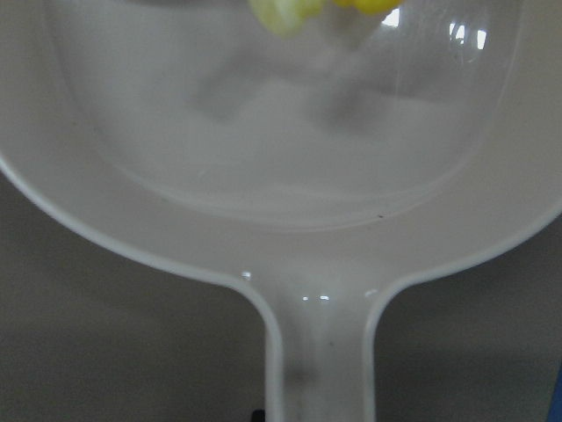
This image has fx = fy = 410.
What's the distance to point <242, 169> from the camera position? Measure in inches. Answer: 7.1
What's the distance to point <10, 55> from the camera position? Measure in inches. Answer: 6.1
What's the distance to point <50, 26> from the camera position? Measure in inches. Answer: 6.4
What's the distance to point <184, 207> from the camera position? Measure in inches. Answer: 7.0
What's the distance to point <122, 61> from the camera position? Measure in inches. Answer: 6.6
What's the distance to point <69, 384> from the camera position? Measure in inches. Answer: 7.4
